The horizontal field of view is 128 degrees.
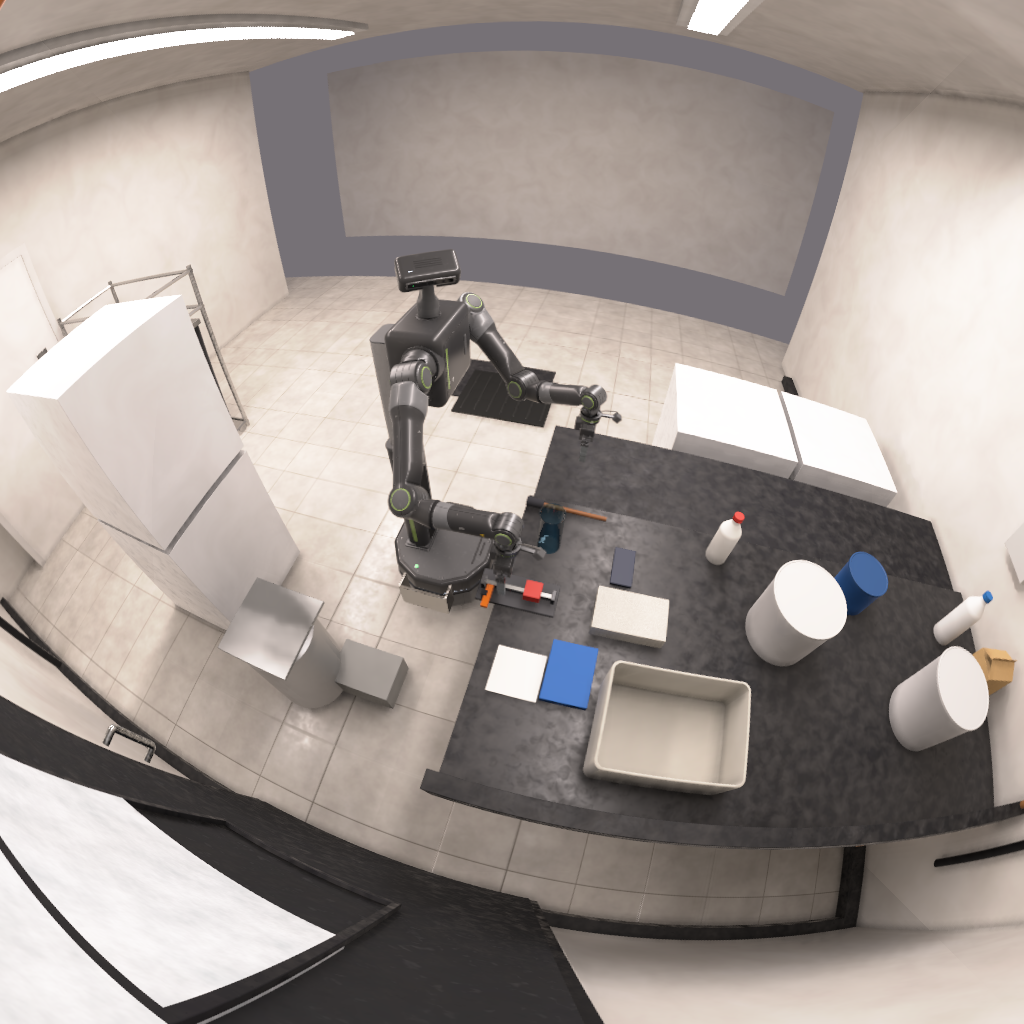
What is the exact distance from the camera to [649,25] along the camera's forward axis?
1.981 metres

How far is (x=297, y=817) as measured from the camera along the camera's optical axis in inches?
62.16

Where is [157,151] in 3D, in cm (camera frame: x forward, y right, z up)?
(229.0, -317.5, 322.9)

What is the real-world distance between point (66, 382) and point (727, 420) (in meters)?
2.694

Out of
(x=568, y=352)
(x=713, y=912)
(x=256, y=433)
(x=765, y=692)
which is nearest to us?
(x=765, y=692)

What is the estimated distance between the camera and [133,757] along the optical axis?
4.046 ft

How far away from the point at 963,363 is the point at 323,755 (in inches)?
143.97

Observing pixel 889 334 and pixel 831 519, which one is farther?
pixel 889 334

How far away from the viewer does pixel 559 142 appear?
4799 millimetres

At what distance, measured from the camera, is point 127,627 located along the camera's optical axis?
207.9 cm

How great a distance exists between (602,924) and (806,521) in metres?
1.849

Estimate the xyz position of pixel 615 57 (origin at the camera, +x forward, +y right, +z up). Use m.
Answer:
(3.652, 1.310, 5.753)

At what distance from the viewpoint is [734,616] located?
1311 mm

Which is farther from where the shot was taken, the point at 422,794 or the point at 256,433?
the point at 256,433

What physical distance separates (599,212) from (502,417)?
4.403 meters

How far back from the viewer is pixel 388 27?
2.217 meters

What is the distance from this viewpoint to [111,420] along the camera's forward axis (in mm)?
1104

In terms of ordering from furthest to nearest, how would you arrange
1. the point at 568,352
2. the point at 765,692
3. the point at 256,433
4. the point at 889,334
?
the point at 568,352 → the point at 256,433 → the point at 889,334 → the point at 765,692

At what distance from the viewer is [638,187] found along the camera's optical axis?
503.4cm

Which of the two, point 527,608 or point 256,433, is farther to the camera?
point 256,433

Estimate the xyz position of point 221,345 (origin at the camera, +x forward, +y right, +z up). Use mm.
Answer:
(4118, -3199, 1833)

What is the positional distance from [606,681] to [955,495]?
198.7 centimetres

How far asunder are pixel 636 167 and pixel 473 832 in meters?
7.059
